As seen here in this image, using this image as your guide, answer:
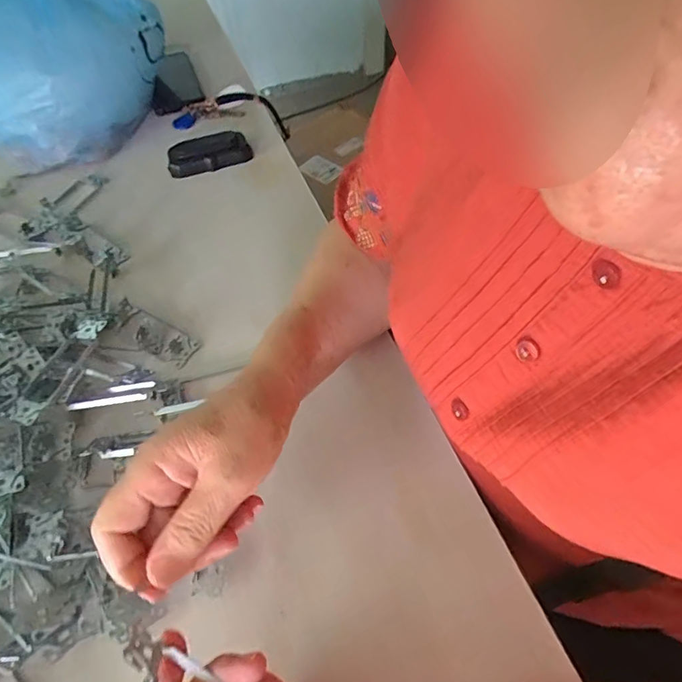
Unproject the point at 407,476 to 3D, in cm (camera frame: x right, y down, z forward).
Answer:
(5.4, 11.1, 38.0)

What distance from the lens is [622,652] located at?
428mm

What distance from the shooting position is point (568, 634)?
1.451 feet

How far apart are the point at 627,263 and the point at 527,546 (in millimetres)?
257

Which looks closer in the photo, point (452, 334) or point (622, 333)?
point (622, 333)

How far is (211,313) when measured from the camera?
19.64 inches

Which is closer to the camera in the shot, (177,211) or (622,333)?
(622,333)

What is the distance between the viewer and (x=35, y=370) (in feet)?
1.312

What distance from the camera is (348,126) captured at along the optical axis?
4.407ft

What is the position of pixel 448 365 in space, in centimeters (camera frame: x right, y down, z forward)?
(6.7, 1.5, 29.2)

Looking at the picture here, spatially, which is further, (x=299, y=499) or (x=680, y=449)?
(x=299, y=499)

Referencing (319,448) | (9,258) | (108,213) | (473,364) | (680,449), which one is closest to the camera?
(680,449)

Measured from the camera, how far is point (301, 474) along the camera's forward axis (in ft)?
1.220

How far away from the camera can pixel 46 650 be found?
292 millimetres

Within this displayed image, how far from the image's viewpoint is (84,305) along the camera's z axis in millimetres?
466

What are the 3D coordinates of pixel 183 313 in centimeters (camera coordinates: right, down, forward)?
(-16.6, -2.9, 48.5)

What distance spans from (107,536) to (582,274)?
0.279 m

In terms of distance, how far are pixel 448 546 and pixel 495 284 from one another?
20.6 cm

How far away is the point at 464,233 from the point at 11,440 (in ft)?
1.291

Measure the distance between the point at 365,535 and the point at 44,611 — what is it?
8.79 inches

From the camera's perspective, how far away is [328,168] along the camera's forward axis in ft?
3.862

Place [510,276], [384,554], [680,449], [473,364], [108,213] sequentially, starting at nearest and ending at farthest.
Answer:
[680,449], [510,276], [473,364], [384,554], [108,213]

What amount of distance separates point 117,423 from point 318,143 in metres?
1.068
